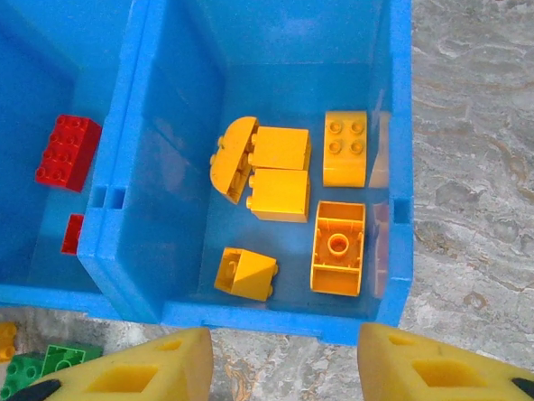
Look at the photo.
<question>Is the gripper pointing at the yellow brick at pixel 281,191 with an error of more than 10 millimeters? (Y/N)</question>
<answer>Y</answer>
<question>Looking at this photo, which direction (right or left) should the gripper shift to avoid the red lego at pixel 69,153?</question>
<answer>right</answer>
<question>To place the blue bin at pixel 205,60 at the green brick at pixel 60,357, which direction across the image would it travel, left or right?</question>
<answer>left</answer>
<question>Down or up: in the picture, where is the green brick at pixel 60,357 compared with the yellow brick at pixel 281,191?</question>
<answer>down</answer>
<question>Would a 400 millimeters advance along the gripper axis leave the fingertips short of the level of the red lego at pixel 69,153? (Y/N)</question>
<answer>N</answer>
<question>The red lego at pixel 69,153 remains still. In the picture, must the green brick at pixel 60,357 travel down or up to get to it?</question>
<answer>up</answer>
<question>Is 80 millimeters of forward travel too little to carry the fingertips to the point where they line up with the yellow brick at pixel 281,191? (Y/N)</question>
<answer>Y</answer>
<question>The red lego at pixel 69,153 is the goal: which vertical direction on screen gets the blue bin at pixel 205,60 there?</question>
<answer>down</answer>
